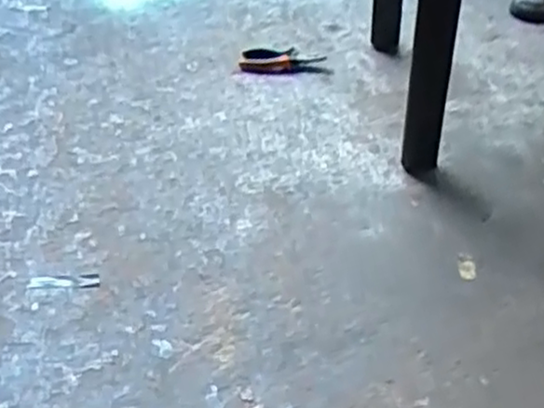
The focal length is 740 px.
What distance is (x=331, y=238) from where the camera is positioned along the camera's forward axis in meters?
1.05

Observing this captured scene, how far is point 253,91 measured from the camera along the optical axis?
4.371 ft

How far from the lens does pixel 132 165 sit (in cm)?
118.9

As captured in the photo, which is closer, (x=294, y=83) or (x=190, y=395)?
(x=190, y=395)

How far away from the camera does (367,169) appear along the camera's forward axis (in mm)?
1145

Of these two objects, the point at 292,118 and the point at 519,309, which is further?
the point at 292,118

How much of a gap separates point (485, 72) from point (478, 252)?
0.45 m

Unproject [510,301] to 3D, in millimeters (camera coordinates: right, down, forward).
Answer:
(304, 124, 952)

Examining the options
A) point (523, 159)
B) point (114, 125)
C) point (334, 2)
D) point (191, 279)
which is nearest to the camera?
point (191, 279)

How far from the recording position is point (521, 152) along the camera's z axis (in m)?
1.16

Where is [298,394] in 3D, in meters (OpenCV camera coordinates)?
(0.031, 0.226, 0.879)

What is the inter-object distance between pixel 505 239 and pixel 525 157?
7.25 inches

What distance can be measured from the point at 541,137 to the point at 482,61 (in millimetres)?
237

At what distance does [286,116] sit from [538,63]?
47.6cm

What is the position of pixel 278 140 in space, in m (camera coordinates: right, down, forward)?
(0.010, -0.105, 1.214)

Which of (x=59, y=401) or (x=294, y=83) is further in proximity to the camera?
(x=294, y=83)

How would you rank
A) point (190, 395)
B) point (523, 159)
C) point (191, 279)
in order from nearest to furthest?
point (190, 395)
point (191, 279)
point (523, 159)

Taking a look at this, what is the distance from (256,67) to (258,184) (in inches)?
12.73

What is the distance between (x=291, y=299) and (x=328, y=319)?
0.184 ft

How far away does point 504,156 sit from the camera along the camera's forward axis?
1.16 meters

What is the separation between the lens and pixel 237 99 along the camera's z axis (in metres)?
1.31

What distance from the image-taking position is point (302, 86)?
1312 mm

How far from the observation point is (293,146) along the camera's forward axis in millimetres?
1200
